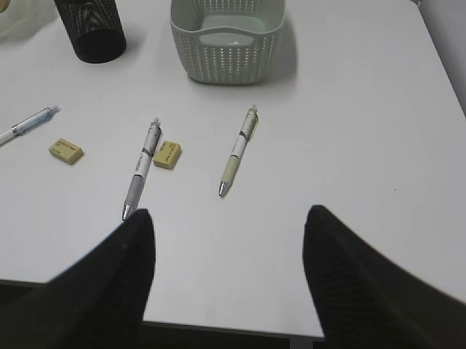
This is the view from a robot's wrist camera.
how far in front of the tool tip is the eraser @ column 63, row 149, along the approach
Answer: 0.29 metres.
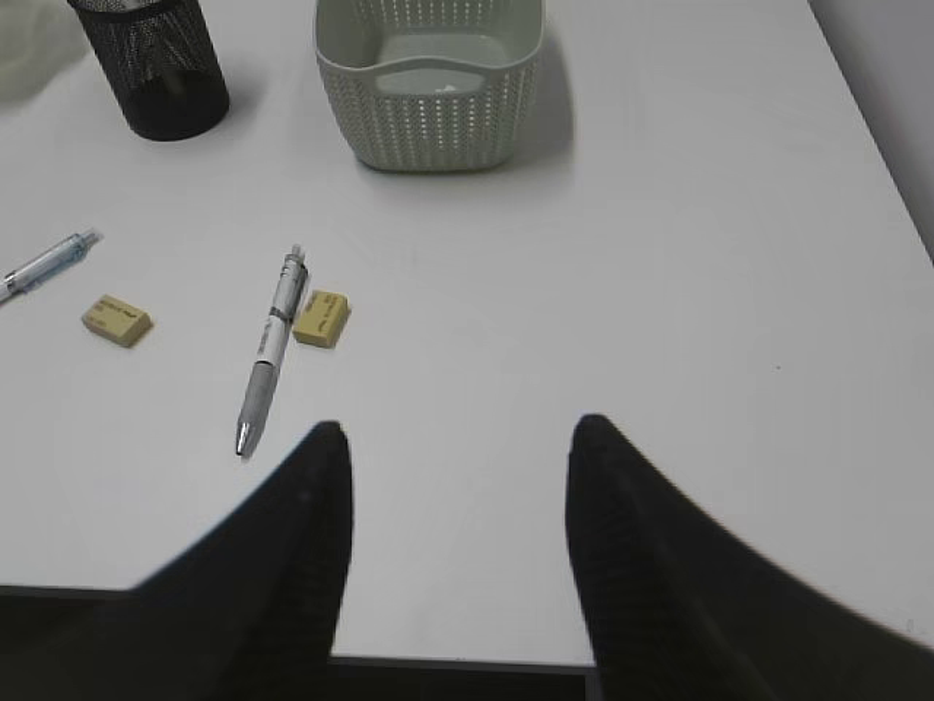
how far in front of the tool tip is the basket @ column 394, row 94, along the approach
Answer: 0.35 metres.
